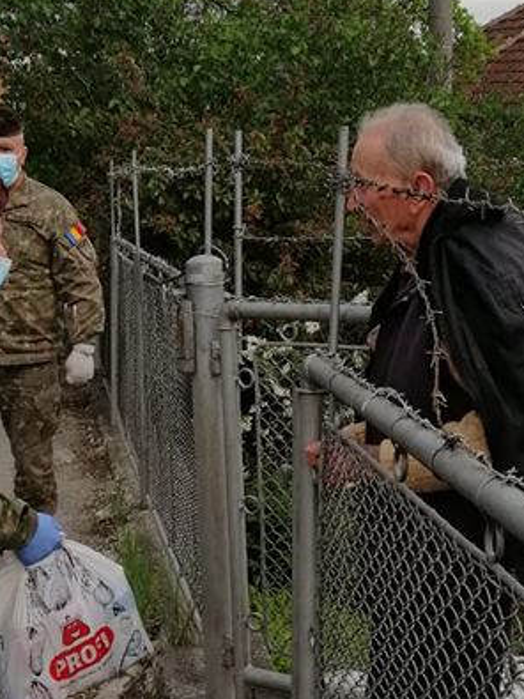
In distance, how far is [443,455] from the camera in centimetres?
171

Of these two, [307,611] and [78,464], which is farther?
[78,464]

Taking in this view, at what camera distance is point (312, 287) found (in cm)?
671

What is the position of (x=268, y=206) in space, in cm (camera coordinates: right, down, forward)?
(4, -81, 700)

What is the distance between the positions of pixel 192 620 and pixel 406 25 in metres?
5.21

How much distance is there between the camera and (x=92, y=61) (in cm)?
936

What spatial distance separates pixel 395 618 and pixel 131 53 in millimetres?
7354

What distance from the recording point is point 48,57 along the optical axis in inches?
379

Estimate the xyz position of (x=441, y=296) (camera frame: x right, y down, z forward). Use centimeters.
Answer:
(34, -10, 228)

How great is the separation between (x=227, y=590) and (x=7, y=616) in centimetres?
99

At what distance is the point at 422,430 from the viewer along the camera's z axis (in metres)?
1.83

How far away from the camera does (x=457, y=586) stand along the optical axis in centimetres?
172

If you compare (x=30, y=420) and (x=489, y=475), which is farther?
(x=30, y=420)

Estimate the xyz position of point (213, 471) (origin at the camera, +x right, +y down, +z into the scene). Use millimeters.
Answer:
(-144, 363, 3571)

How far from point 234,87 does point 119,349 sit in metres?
1.76

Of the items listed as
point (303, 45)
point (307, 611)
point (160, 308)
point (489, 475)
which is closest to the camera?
point (489, 475)

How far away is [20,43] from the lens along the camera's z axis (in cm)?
986

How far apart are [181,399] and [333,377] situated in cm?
211

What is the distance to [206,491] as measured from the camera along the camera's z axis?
11.8ft

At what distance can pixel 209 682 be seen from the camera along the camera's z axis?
3.67 meters

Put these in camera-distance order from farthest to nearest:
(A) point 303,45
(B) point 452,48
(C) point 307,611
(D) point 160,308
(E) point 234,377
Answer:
(B) point 452,48
(A) point 303,45
(D) point 160,308
(E) point 234,377
(C) point 307,611

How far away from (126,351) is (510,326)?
500 cm
